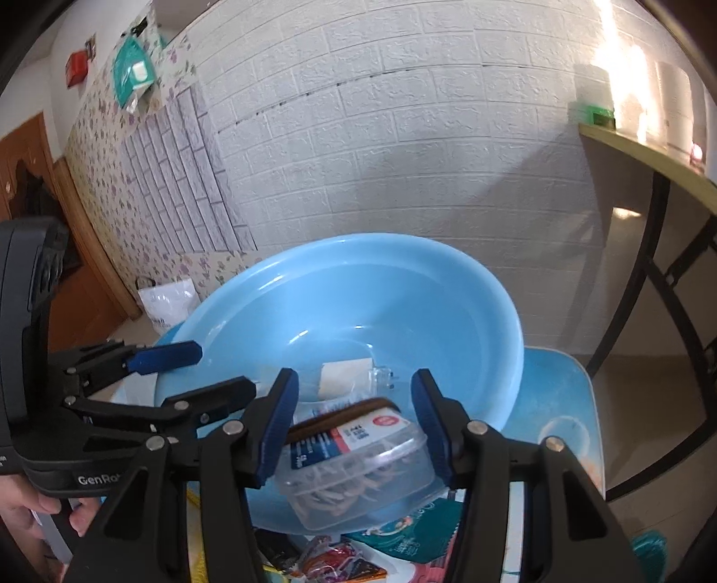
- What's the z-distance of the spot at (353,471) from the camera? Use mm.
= 80
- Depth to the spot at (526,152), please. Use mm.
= 412
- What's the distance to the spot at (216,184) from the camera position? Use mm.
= 726
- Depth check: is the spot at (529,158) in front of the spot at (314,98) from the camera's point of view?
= Yes
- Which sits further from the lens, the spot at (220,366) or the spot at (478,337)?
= spot at (220,366)
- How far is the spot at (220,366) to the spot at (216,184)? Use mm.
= 731
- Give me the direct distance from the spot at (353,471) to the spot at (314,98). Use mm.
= 650
